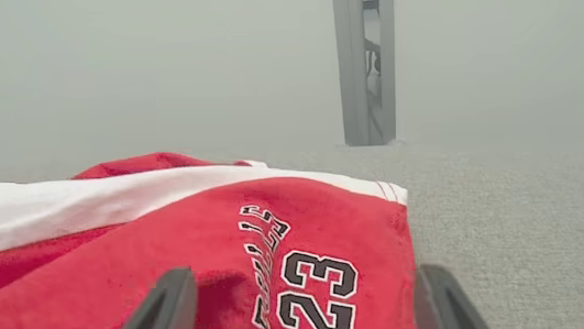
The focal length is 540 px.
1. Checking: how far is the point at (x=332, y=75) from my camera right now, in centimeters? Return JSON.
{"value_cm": 74.0}
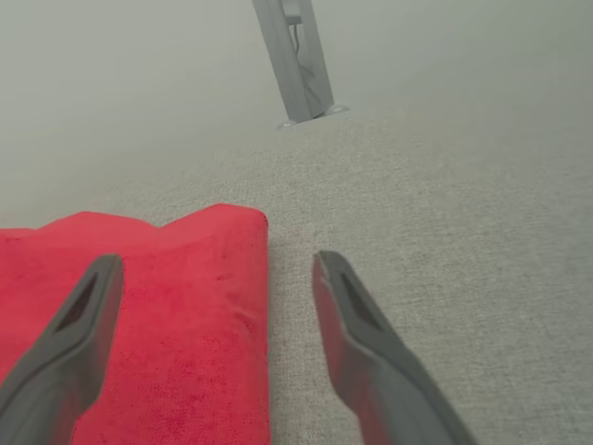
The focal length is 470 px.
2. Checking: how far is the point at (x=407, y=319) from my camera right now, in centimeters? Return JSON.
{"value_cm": 21.4}
